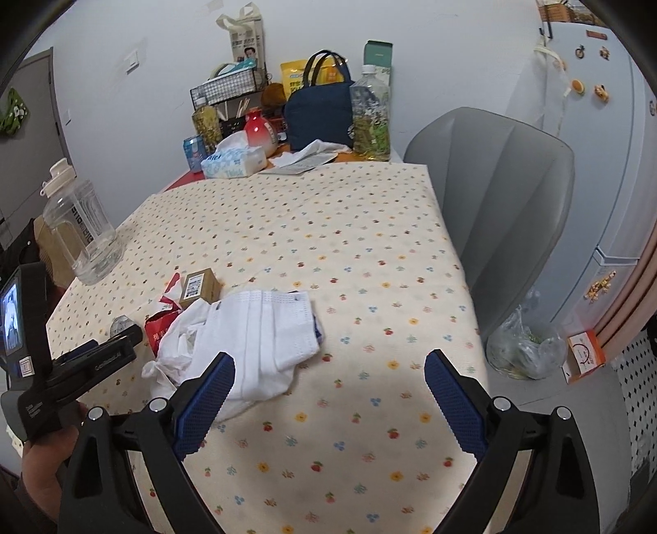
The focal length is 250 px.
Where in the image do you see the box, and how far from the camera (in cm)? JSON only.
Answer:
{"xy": [201, 285], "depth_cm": 22.9}

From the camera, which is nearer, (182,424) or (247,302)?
(182,424)

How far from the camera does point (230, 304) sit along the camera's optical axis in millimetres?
201

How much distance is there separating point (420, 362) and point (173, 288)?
274mm

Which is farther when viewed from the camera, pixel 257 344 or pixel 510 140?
pixel 510 140

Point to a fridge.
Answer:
(607, 143)

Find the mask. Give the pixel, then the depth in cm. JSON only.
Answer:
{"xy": [263, 336], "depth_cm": 17.6}

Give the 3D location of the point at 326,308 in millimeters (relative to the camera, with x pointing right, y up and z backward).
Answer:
(-2, -25, -235)

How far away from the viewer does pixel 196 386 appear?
0.261 feet

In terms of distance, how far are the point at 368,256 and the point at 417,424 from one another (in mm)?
186

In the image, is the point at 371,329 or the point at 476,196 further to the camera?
the point at 476,196

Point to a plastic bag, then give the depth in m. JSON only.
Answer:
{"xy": [522, 349], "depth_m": 0.720}

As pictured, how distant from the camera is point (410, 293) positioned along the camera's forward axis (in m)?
0.239

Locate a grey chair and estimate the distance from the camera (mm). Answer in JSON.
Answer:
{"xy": [505, 197], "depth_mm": 446}

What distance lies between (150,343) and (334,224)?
0.881ft

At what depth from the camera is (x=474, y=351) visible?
186 mm

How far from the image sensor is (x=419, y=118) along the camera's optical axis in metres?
0.769

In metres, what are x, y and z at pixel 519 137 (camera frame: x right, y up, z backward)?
(0.442, 0.334, -0.383)

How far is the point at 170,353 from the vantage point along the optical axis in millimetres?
178

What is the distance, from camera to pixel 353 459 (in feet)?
0.453

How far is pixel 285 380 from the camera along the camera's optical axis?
0.536ft

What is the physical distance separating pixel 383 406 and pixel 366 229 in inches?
8.80
